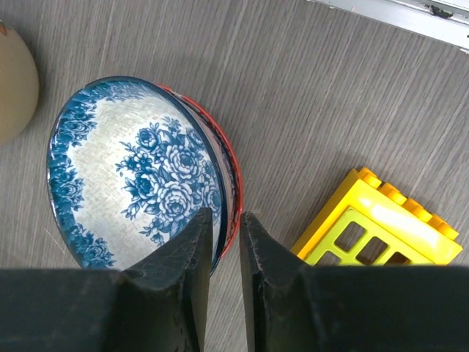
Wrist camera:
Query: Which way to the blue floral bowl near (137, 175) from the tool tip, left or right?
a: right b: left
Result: b
